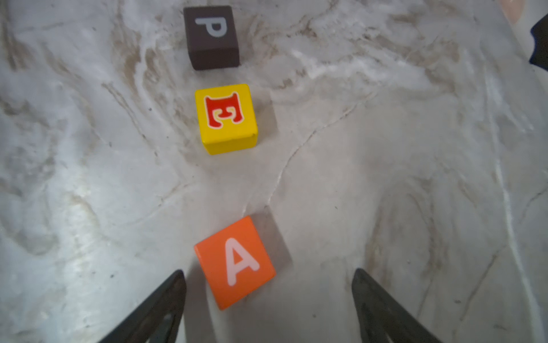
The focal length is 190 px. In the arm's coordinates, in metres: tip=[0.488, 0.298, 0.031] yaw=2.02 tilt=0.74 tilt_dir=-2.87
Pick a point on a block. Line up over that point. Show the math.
Block: at (235, 261)
Spot straight below the gripper: (271, 279)
Error right in the image: about -0.018 m
Error up in the image: about 0.010 m
Image right, in the arm's axes = (cos(yaw), sin(yaw)) = (cos(2.02), sin(2.02)) = (-0.434, 0.901)
Image up, in the arm's axes = (-sin(yaw), cos(yaw)) = (-0.901, -0.434)
Move = error right * image right + error up * image up = -0.018 * (-0.434, 0.901) + 0.010 * (-0.901, -0.434) = (-0.001, -0.021) m
New position = tip + move = (0.488, 0.298) + (-0.001, -0.021) = (0.487, 0.277) m
Length of the move = sqrt((-0.001)^2 + (-0.021)^2) = 0.021 m
Already lined up (within 0.02 m)? 0.021 >= 0.02, so no
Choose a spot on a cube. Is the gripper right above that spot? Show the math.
Cube: at (229, 131)
Spot straight below the gripper: (271, 279)
Error right in the image: about -0.023 m
Error up in the image: about 0.067 m
Image right, in the arm's axes = (cos(yaw), sin(yaw)) = (cos(2.02), sin(2.02)) = (-0.434, 0.901)
Image up, in the arm's axes = (-sin(yaw), cos(yaw)) = (-0.901, -0.434)
Move = error right * image right + error up * image up = -0.023 * (-0.434, 0.901) + 0.067 * (-0.901, -0.434) = (-0.050, -0.050) m
New position = tip + move = (0.488, 0.298) + (-0.050, -0.050) = (0.438, 0.248) m
Length of the move = sqrt((-0.050)^2 + (-0.050)^2) = 0.071 m
Lined up (within 0.02 m)? 0.071 >= 0.02, so no
